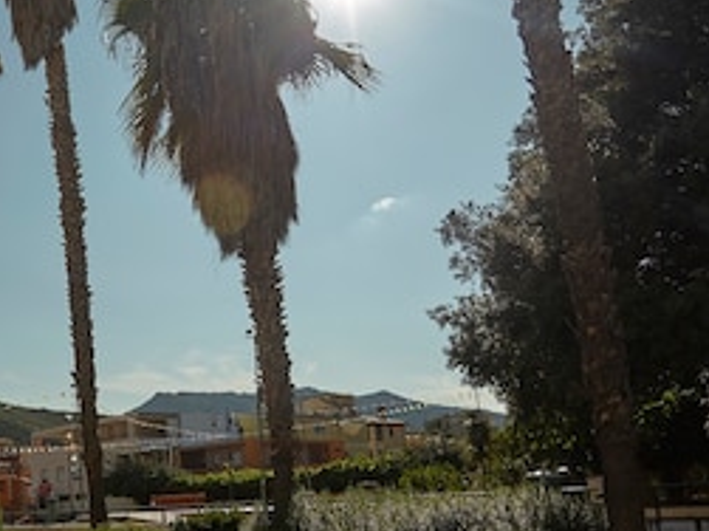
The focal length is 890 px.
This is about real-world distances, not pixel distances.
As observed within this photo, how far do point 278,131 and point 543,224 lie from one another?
5302mm

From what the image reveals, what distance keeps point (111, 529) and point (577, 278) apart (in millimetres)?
8466

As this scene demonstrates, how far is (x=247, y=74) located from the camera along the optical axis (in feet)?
52.6

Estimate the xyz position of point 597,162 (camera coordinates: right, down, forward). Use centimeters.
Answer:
(430, -184, 1816)

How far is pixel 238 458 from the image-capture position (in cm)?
7406

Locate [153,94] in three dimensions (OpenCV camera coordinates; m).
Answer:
(-3.83, -3.24, 16.75)

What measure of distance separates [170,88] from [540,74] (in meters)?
7.33

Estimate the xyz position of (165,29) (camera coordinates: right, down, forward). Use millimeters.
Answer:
(-3508, -4304, 16317)

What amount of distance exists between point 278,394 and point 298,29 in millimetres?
6720

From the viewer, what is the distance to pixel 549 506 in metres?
11.4

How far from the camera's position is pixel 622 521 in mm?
10389

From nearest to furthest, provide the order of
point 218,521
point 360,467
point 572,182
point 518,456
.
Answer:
1. point 572,182
2. point 218,521
3. point 518,456
4. point 360,467

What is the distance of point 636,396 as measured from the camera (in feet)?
62.8

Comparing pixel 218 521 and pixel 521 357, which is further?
pixel 521 357

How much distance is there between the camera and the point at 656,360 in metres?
16.5

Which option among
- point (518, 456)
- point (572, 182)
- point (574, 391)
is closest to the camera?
point (572, 182)

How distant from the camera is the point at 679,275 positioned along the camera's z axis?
17782 mm

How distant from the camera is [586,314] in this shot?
11077mm

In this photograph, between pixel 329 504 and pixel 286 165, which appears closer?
pixel 329 504

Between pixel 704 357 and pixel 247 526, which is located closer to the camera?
pixel 247 526

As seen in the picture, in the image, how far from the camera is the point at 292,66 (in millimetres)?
16762

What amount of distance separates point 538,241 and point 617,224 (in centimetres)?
135

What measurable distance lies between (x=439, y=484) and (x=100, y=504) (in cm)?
837
